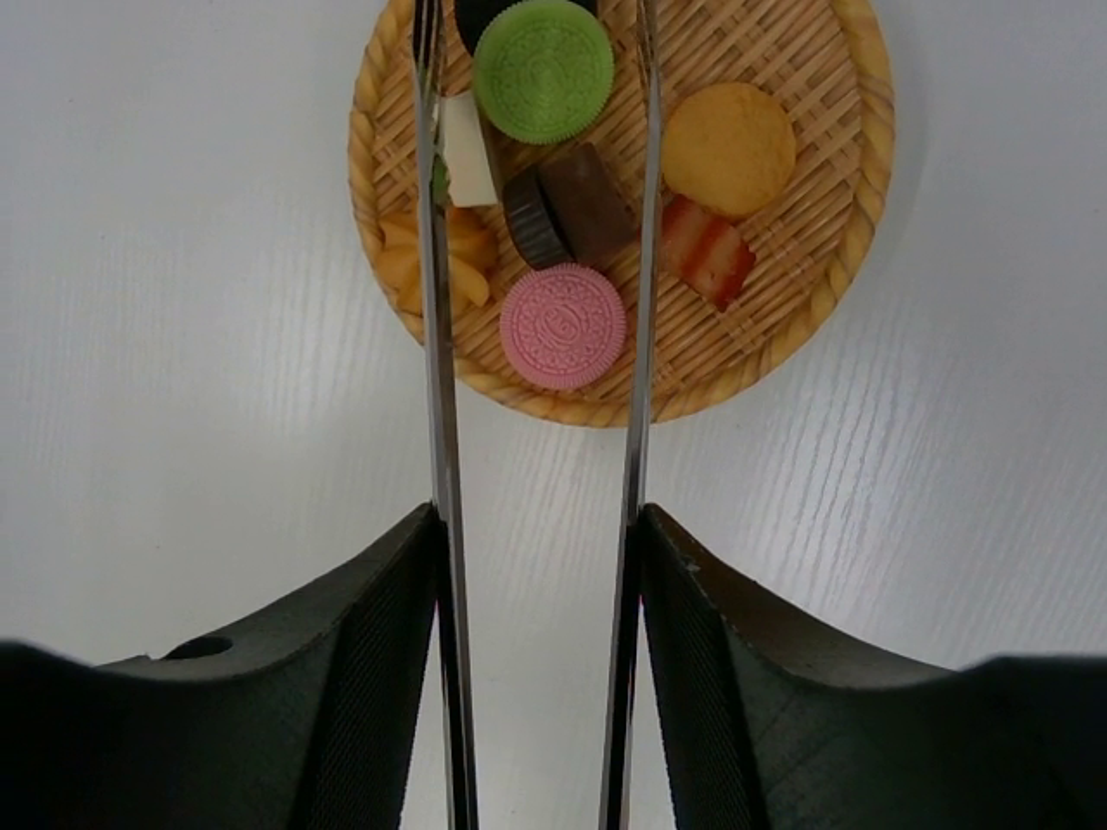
Ignore everything else; how wide is the pink cookie located at (561, 325), in centimetres? Just the number. Answer: 4.4
What is the distance between the camera and the round woven mat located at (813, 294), in centimetres? Just the number. Answer: 21.5
The yellow round located at (729, 147) to the green cookie located at (545, 70), how far, in centimetres? Just the number. Answer: 6.2
